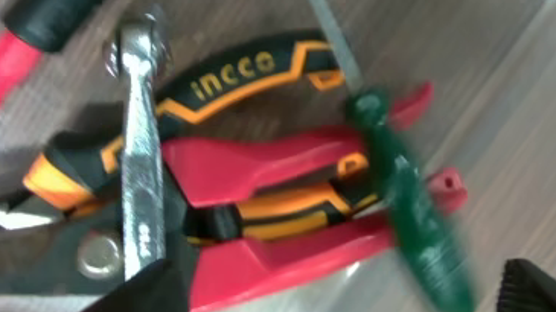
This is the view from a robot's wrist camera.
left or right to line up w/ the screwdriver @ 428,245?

right

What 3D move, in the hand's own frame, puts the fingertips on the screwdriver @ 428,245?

2.3 centimetres to the right, 2.1 centimetres down and 3.5 centimetres forward

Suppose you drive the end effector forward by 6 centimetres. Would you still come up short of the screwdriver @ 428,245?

no

